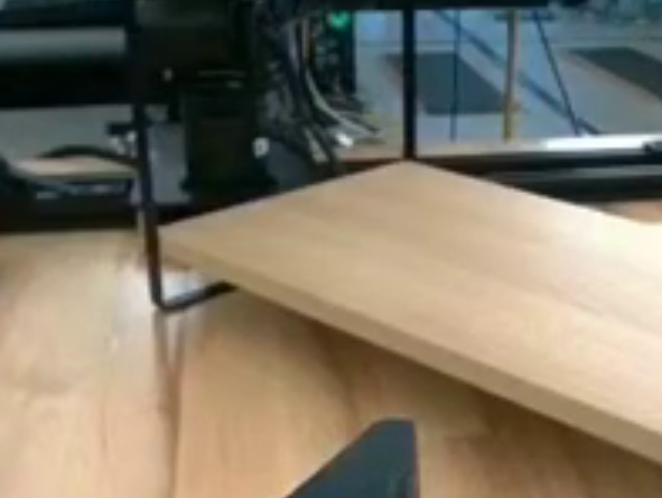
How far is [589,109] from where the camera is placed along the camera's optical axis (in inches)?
188.23

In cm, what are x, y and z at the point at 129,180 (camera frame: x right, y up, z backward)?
(-13.7, 4.7, -78.3)

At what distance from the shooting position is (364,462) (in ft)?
0.306

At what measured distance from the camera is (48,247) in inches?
28.27

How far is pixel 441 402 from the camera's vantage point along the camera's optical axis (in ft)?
1.651

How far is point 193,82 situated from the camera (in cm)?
72.4

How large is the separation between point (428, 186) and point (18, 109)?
53.3 cm

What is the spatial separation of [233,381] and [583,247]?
19.0 centimetres

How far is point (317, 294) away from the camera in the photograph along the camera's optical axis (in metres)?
0.510

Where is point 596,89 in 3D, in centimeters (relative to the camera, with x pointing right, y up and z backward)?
(122.4, 73.0, -493.3)

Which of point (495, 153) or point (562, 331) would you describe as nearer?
point (562, 331)

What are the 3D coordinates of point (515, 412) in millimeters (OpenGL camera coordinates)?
(85, -74, -489)

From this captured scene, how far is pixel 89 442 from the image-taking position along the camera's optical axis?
0.484 meters

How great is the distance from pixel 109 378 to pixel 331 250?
0.411ft

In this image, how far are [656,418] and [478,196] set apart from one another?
0.892 ft

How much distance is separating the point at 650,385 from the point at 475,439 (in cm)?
8.6

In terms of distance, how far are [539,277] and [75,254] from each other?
0.318 meters

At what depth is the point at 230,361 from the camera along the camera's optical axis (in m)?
0.552

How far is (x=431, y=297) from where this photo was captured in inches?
19.77
